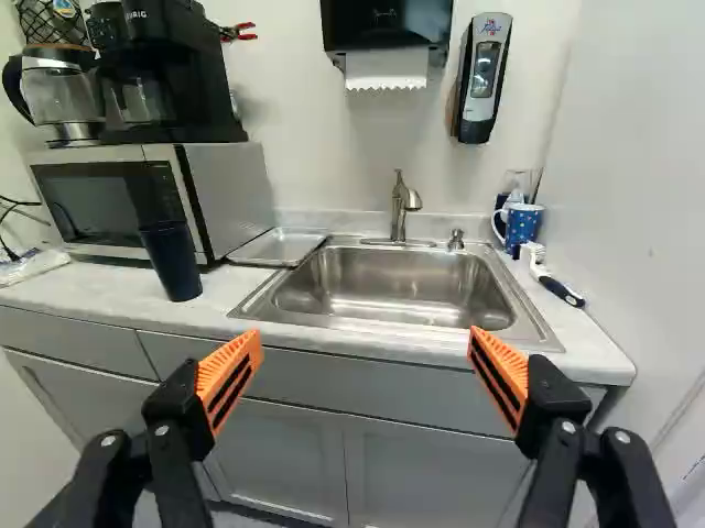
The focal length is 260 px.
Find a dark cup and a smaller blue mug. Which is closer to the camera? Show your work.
Dark cup: pixel (167, 241), depth ~ 52.7 cm
Smaller blue mug: pixel (522, 220), depth ~ 75.0 cm
Compare the depths: 52.7 < 75.0
Answer: dark cup
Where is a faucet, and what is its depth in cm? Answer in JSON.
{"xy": [408, 204], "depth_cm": 66.7}
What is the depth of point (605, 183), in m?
0.502
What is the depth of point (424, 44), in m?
0.591
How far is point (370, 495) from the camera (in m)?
0.701
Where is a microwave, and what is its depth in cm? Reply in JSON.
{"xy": [104, 193], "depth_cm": 65.6}
